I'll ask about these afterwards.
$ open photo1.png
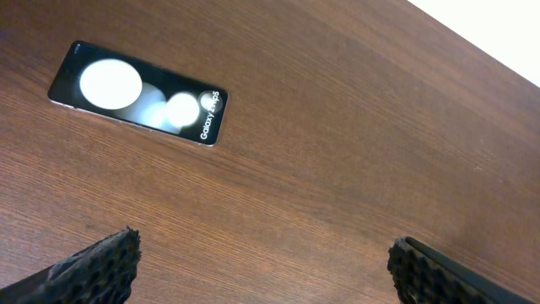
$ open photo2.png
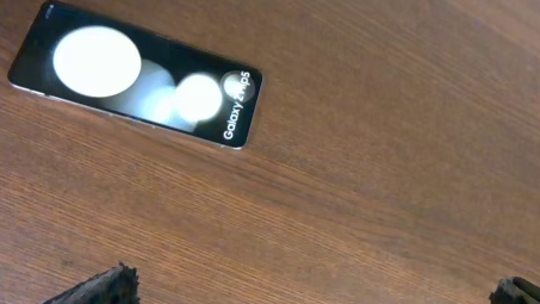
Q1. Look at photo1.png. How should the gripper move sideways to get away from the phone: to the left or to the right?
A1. right

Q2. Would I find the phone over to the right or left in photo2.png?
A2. left

